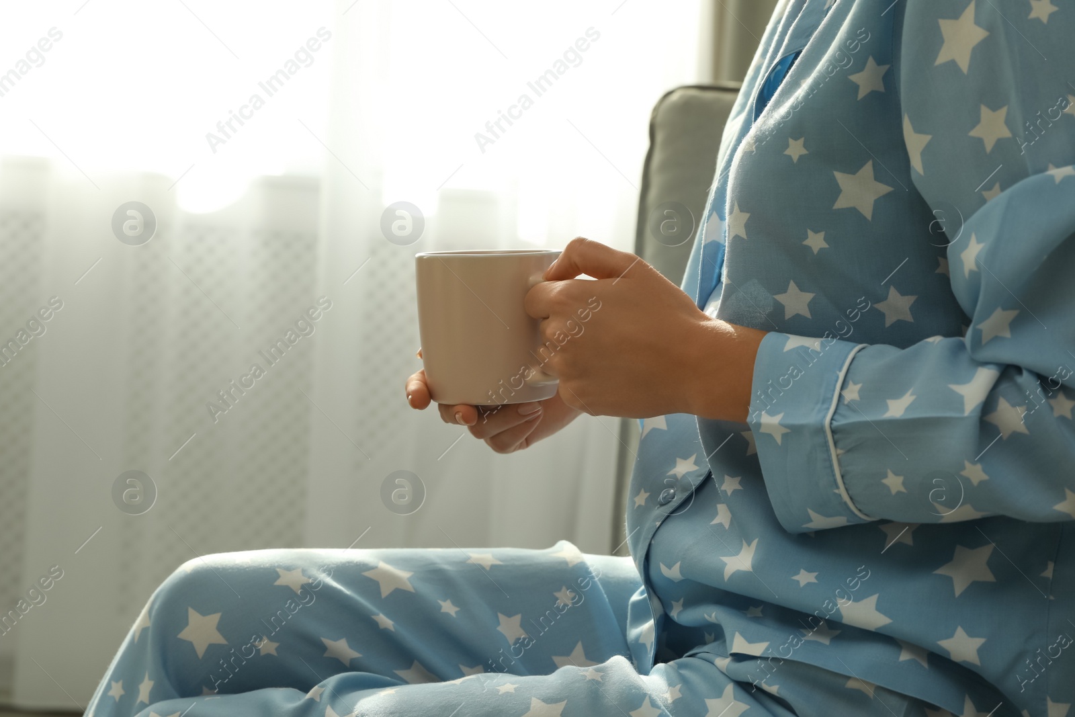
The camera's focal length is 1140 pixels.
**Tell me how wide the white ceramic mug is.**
7.6 cm

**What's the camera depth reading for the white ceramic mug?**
73.4 cm

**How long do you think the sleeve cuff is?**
11.1 cm

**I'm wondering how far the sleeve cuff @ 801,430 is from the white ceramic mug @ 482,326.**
21.3 cm

